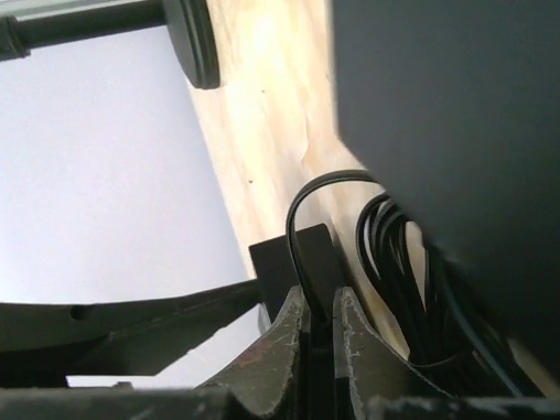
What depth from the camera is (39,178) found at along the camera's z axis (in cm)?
67.1

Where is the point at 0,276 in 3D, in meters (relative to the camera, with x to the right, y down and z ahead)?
(-0.351, 0.085, 0.645)

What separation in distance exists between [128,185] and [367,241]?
599 millimetres

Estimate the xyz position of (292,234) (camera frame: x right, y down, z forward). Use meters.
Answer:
(0.005, 0.009, 0.170)

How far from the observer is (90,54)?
70.7 centimetres

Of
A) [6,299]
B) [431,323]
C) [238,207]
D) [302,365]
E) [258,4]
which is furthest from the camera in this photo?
[6,299]

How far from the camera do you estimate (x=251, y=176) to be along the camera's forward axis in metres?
0.33

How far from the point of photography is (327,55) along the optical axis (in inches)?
4.91

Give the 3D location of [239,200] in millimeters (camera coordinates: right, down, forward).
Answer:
(-36, -9, 451)

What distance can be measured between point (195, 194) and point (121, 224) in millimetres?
105

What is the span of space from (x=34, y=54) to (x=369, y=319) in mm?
693

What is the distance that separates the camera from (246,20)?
204mm

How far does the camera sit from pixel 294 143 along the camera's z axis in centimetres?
18.5

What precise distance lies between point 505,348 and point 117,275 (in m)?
0.64

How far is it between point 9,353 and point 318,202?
0.12 metres

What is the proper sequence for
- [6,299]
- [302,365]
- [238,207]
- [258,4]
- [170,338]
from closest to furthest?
[302,365]
[258,4]
[170,338]
[238,207]
[6,299]

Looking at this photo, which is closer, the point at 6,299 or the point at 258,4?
the point at 258,4

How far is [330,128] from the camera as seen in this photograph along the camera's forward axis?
139mm

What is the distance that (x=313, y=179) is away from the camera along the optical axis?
6.85 inches

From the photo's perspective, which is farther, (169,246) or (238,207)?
(169,246)

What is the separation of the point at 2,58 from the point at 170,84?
406 millimetres

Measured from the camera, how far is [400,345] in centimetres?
13.9

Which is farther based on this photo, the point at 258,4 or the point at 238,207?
the point at 238,207
